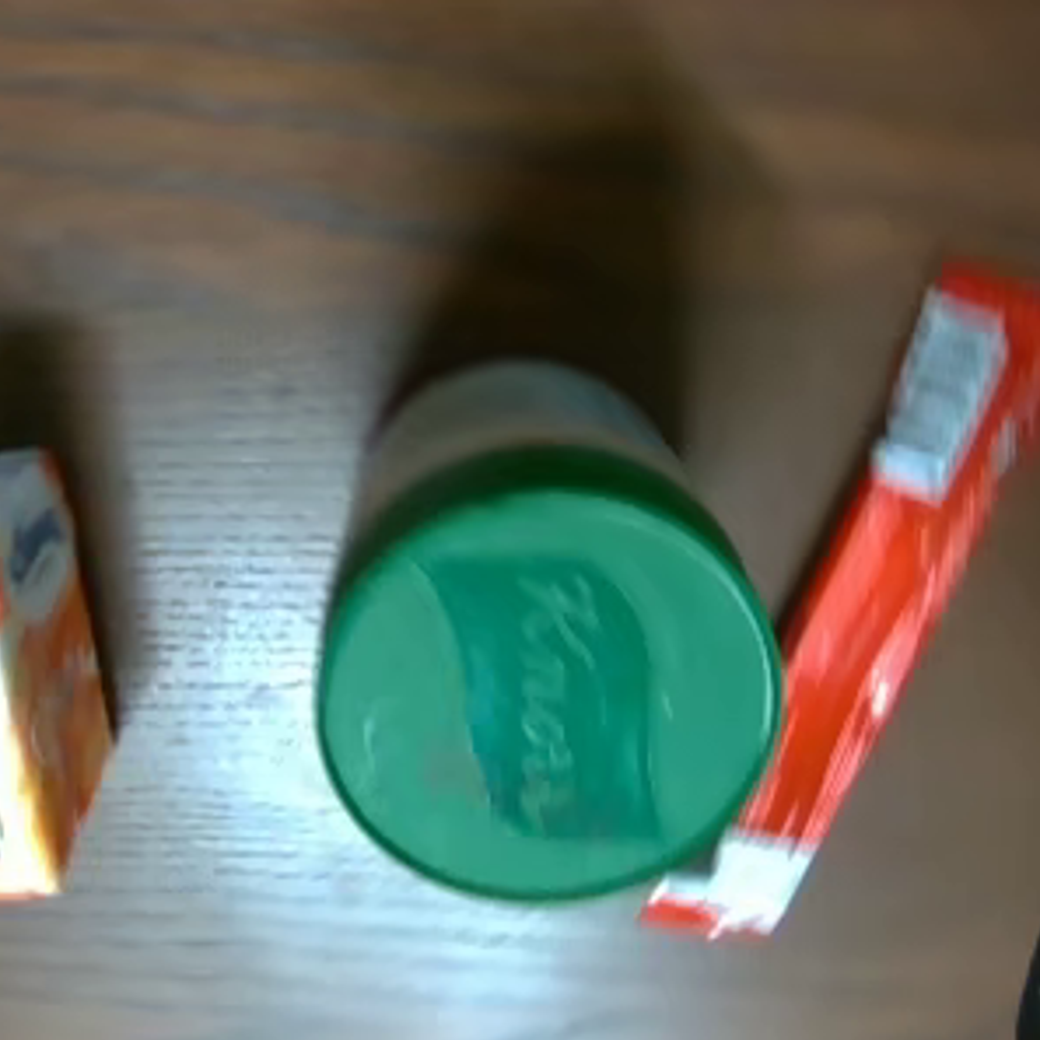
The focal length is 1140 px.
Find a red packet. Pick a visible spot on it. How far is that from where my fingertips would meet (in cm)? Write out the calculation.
Where the fingertips would meet: at (425, 1039), depth ≈ 9.5 cm
Red packet: at (992, 348), depth ≈ 21.3 cm
Ahead = object depth − fingertip depth = 21.3 − 9.5 = 11.8 cm
Right of the fingertips ≈ 10.7 cm
Down from the fingertips ≈ -8.6 cm
Total distance = √(ahead² + right² + down²) = √(11.8² + 10.7² + (-8.6)²) = 18.1 cm
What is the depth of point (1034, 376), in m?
0.216
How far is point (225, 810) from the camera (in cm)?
26.6
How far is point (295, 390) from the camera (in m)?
0.225
